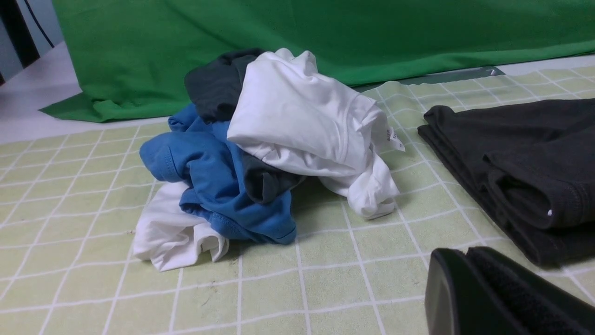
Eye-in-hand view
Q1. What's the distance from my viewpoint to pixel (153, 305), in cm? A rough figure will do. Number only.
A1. 31

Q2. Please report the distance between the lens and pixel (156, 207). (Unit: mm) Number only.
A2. 358

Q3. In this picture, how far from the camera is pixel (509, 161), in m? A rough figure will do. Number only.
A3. 0.35

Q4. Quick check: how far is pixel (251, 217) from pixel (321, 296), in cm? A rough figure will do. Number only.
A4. 8

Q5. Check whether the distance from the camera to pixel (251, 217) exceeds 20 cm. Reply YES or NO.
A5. YES

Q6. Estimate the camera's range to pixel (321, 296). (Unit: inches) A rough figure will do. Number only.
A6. 12

